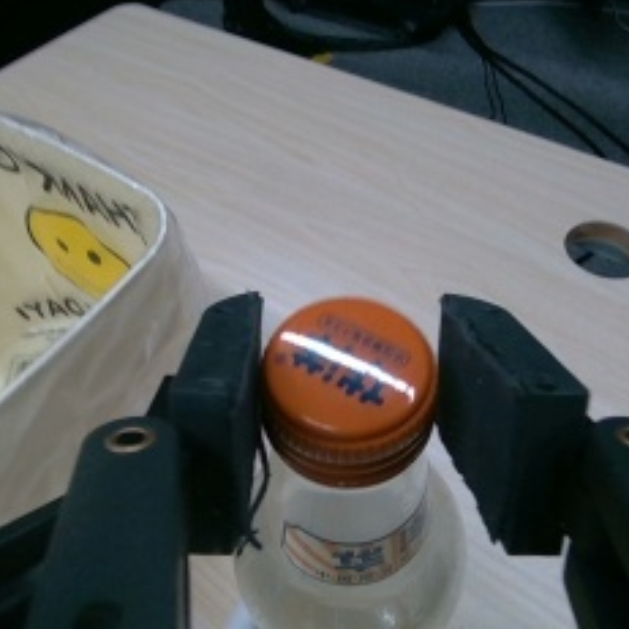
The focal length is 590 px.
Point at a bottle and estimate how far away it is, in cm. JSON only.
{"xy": [385, 507], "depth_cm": 9.4}
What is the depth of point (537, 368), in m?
0.08
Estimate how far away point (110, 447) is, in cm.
6.8
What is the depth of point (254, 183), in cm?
43.5
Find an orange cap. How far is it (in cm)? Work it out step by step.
Pixel: (349, 363)
Endpoints: (348, 298), (348, 486)
Size in pixels = 486 − 298 = 188 px
True size ≈ 3.0 cm
Distance from the camera = focal length × true size ÷ size in pixels = 590 × 3.0 ÷ 188 = 9.4 cm
